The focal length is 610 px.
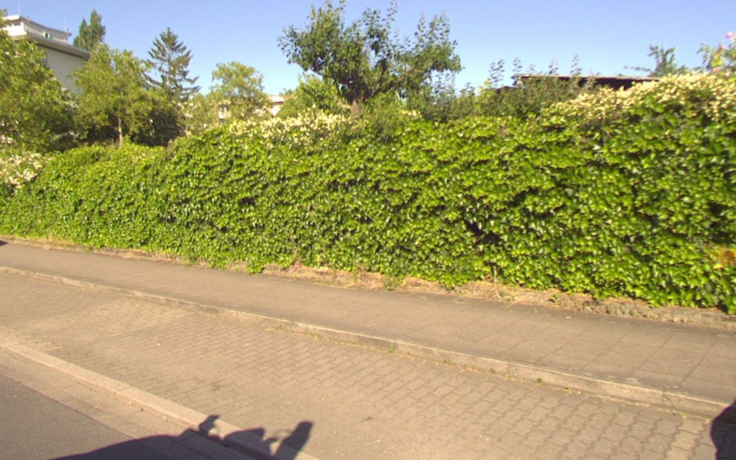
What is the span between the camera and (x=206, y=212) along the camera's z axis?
966cm

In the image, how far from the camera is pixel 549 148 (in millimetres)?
6306

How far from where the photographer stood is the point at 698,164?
5.65m

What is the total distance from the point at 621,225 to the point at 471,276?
1.64 metres

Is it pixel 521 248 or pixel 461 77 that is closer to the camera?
pixel 521 248

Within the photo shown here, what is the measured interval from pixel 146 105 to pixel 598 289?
50203mm

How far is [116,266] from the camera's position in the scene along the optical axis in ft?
31.3

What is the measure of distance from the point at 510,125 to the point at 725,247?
2.22 m

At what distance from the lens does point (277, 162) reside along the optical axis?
27.4 feet

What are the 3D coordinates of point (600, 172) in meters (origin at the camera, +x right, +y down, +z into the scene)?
(2.17, -0.54, 6.10)

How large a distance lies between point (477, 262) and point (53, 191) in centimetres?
1015

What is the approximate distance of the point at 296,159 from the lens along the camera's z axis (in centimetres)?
824

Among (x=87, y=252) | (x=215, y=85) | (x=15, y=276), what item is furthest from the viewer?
(x=215, y=85)

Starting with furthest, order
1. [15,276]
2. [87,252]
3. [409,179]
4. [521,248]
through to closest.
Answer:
[87,252] > [15,276] > [409,179] > [521,248]

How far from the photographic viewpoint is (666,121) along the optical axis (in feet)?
18.9

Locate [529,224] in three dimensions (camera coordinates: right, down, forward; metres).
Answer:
(1.66, -0.07, 6.66)

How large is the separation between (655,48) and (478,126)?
25.9 m

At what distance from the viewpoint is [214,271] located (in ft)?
28.7

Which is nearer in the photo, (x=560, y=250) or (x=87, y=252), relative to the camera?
(x=560, y=250)

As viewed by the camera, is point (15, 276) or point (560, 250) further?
point (15, 276)

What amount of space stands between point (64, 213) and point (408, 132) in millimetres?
9072

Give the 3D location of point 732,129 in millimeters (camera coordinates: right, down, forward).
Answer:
(2980, -826, 5460)

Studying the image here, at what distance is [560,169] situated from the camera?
6.30 meters
